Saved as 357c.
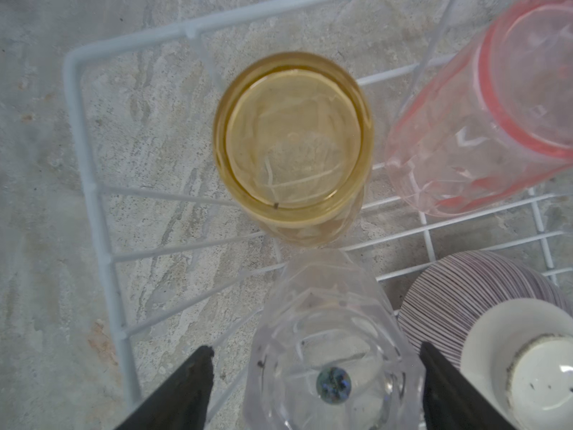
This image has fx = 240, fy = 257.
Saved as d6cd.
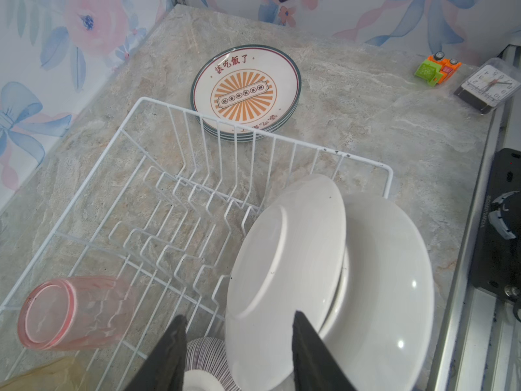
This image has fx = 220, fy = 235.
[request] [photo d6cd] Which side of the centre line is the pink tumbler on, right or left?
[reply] left
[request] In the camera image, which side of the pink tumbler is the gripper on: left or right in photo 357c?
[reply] left
